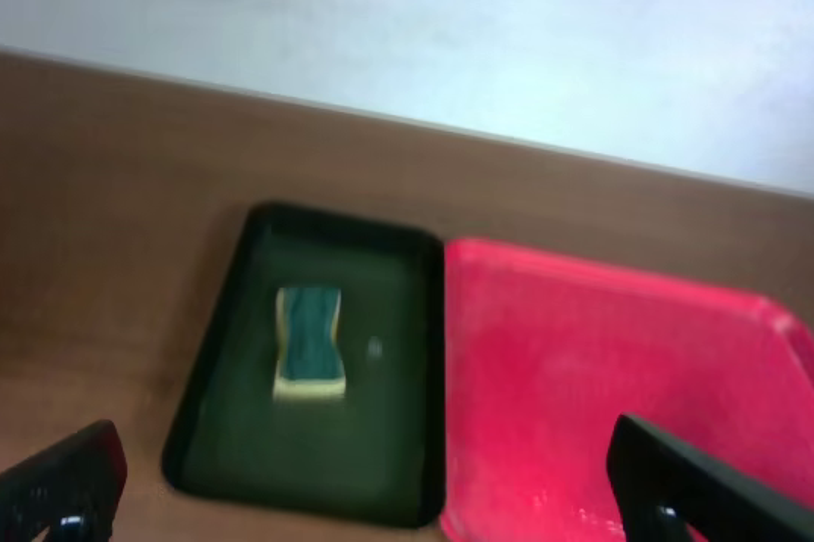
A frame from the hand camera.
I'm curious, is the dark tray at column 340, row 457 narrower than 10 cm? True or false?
False
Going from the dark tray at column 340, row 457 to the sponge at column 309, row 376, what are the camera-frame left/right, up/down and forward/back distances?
2.3 cm to the left; 6.0 cm up; 0.7 cm forward
